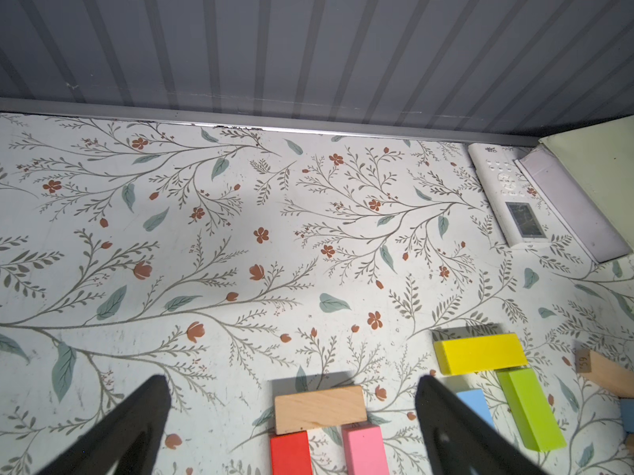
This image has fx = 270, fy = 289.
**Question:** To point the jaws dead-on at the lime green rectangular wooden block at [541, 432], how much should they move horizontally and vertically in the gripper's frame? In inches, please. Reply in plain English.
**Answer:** The alignment correction needed for the lime green rectangular wooden block at [541, 432] in the gripper frame is 8.8 in right and 6.6 in down.

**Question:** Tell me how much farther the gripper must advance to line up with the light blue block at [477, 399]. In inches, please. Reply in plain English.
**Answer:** The forward distance from the fingertips along the approach axis to the light blue block at [477, 399] is 3.5 in.

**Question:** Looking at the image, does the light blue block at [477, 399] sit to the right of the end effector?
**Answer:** yep

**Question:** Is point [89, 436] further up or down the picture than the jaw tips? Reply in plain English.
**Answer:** Point [89, 436] is further down in the picture.

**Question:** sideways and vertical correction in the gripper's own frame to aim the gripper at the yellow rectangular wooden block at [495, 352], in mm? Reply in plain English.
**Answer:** In the gripper frame, pointing the fingers straight at the yellow rectangular wooden block at [495, 352] calls for a shift of 203 mm right and 127 mm down.

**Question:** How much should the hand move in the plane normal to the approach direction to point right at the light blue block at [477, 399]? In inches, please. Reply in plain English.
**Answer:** The in-plane displacement from the gripper axis to the light blue block at [477, 399] amounts to 6.6 in right and 5.7 in down.

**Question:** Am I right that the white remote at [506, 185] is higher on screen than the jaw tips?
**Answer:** Yep.

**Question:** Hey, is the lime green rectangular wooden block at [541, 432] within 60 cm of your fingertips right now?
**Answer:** yep

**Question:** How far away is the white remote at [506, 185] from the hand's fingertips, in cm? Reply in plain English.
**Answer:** The distance separating the white remote at [506, 185] from the fingertips is 41.6 cm.

